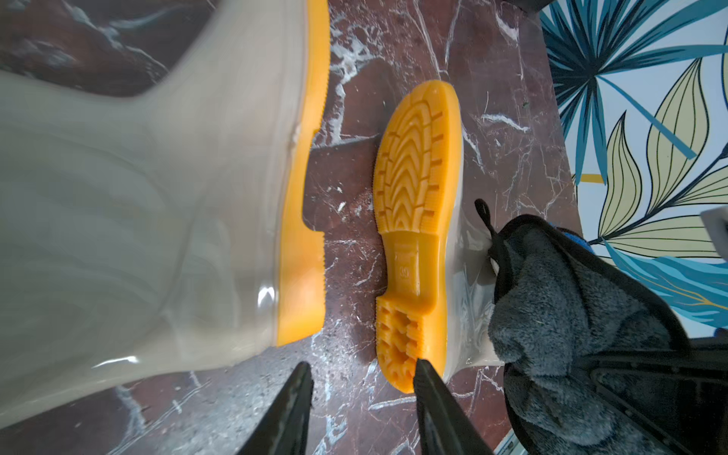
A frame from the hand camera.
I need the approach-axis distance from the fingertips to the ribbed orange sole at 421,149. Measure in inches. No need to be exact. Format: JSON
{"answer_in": 5}
